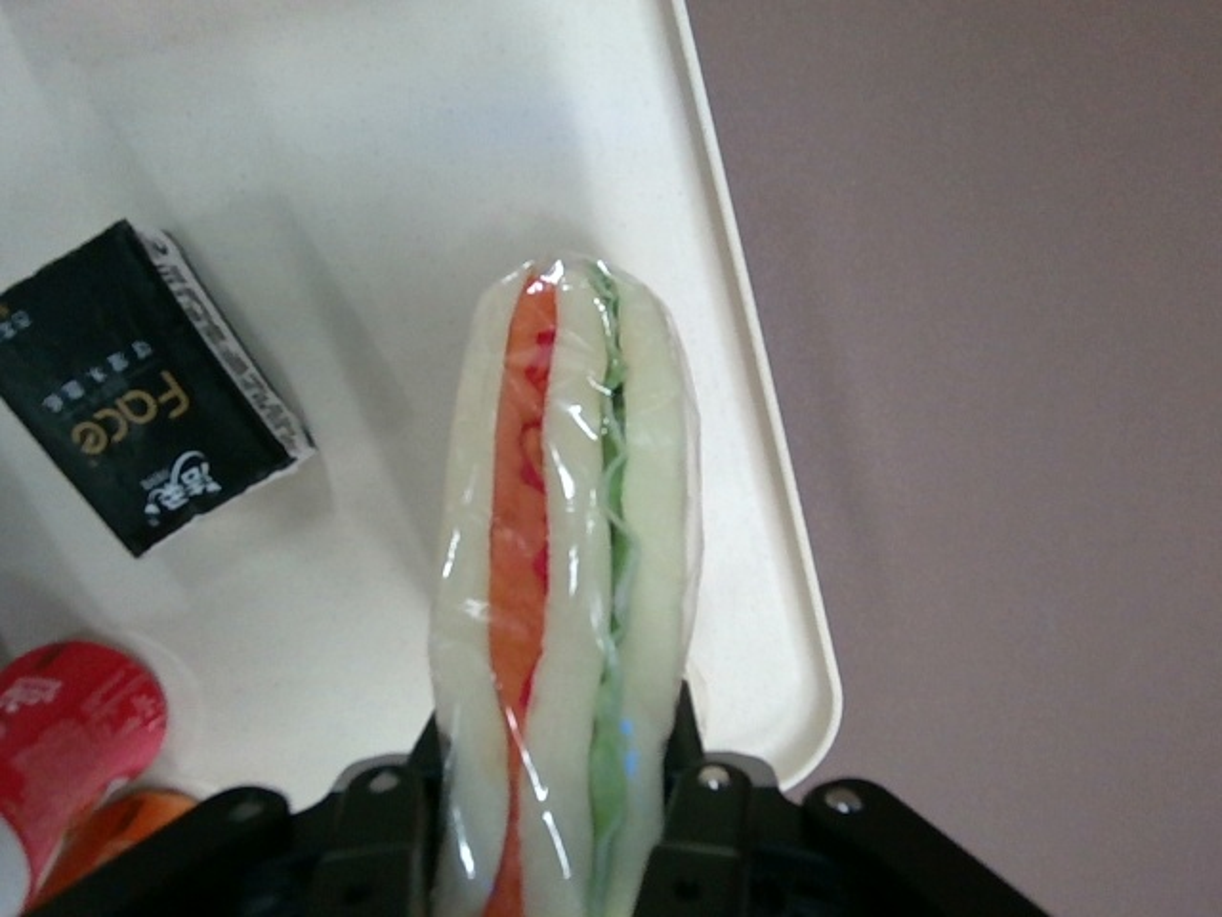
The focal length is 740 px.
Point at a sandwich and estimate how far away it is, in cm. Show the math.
Position in the image: (558, 575)
Endpoints: (438, 581), (696, 606)
Apparent size = √((696 − 438)² + (606 − 581)²) = 259 px
Actual size ≈ 5.0 cm
Distance = focal length × actual size / apparent size = 740 × 5.0 / 259 = 14.3 cm
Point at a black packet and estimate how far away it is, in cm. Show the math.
Position in the image: (146, 392)
Endpoints: (47, 264), (218, 506)
Apparent size = √((218 − 47)² + (506 − 264)²) = 296 px
Actual size ≈ 7.2 cm
Distance = focal length × actual size / apparent size = 740 × 7.2 / 296 = 18.0 cm
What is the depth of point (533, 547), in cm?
14.3
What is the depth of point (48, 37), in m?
0.193
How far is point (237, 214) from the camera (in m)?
0.205
